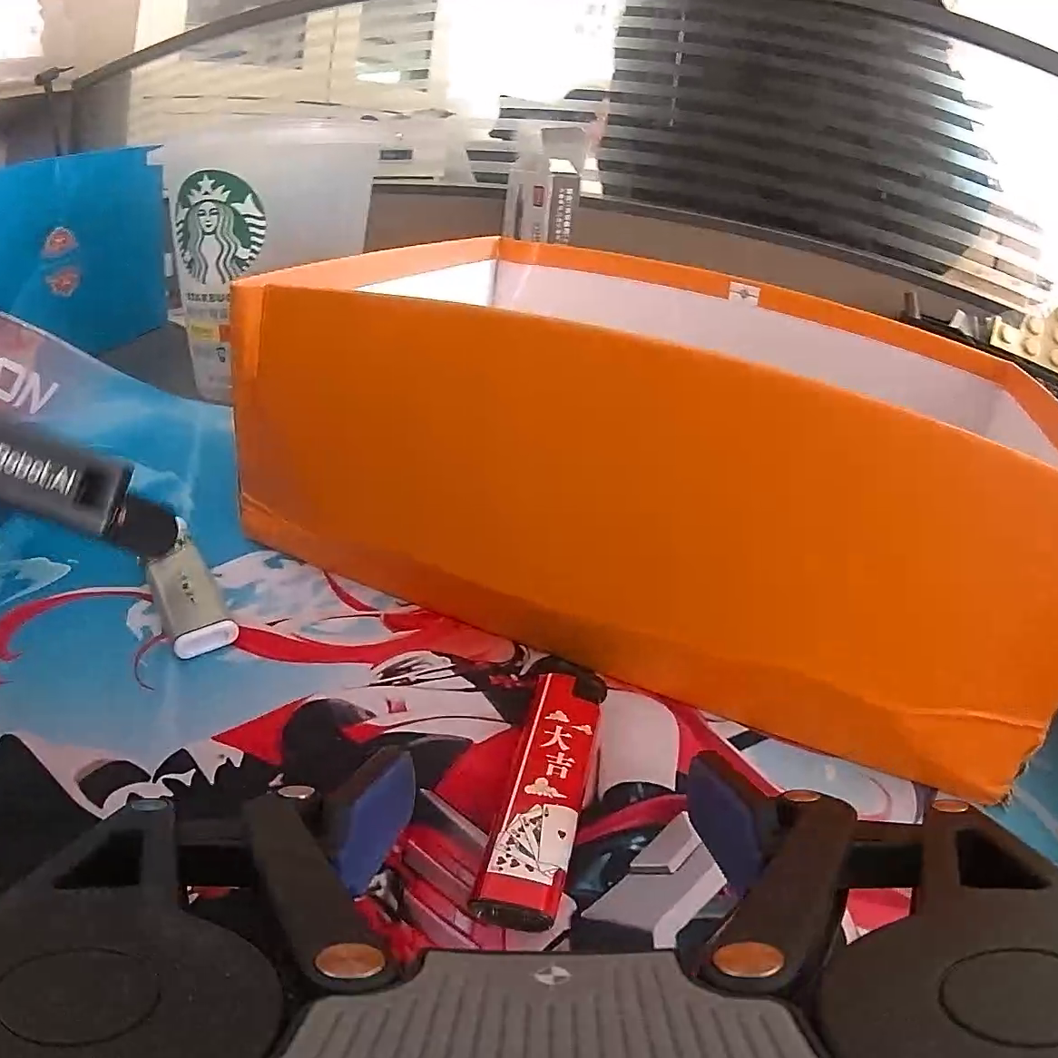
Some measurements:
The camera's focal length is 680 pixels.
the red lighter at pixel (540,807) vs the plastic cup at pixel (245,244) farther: the plastic cup
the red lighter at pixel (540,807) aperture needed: 17 mm
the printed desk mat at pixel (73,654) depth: 187 mm
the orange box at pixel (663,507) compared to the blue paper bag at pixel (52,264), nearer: the orange box
